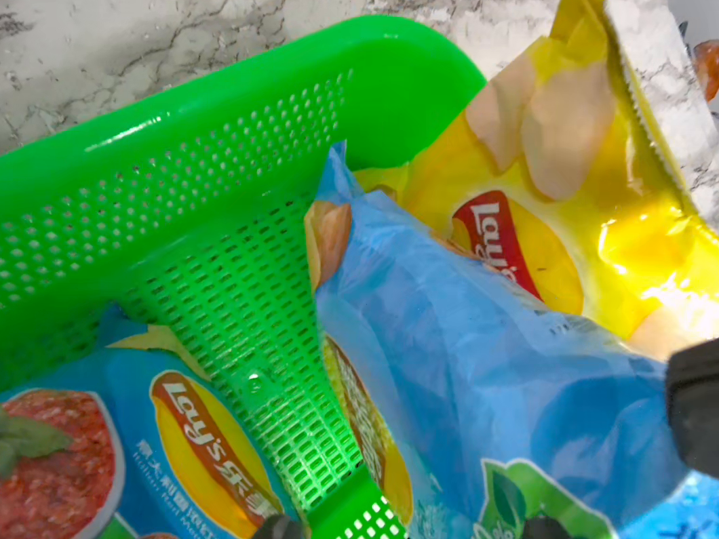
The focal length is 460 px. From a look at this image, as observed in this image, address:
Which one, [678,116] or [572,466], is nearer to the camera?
[572,466]

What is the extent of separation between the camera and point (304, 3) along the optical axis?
33.4cm

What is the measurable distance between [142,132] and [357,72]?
0.109 meters

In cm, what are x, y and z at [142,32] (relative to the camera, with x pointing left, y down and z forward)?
(13.0, -13.6, 29.9)

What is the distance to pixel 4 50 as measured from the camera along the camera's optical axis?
0.276 metres

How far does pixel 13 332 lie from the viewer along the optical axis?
0.839 feet

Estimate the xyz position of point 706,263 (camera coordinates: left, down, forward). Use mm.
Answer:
(-102, -2, 123)

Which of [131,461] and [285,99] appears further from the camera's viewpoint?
[285,99]

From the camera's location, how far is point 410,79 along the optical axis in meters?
0.252

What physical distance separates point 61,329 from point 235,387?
9.6 centimetres

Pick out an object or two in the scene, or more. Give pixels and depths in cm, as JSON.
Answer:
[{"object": "glossy yellow chip bag", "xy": [561, 167], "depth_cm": 13.9}, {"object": "bright green perforated plastic basket", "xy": [174, 113], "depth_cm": 20.5}]

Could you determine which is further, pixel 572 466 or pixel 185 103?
pixel 185 103

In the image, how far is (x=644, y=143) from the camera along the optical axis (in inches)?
4.87

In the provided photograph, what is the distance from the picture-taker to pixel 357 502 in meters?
0.298

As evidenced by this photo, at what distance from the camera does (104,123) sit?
0.645ft

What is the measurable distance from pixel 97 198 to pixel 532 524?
0.210m

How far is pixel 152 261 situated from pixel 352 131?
0.138 m

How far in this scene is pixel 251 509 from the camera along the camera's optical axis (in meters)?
0.172
